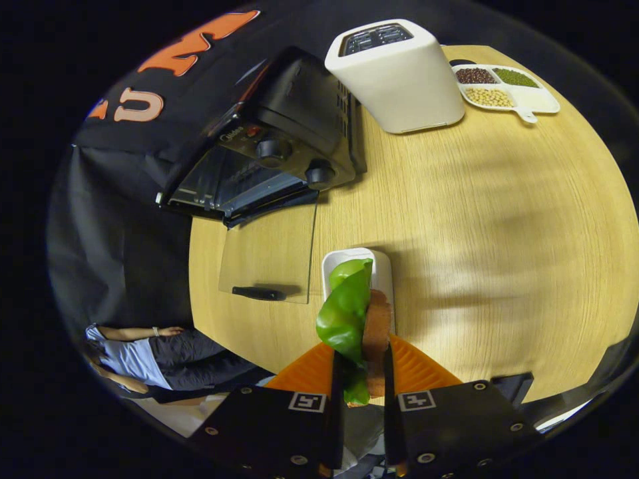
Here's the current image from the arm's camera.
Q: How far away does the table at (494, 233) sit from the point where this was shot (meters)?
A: About 0.184m
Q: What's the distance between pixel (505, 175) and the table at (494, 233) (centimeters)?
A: About 8.6cm
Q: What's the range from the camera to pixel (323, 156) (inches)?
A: About 9.1in
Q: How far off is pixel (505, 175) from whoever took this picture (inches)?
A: About 7.0in
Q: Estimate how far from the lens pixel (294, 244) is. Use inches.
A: About 14.5in
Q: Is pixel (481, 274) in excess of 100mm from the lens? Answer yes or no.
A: Yes
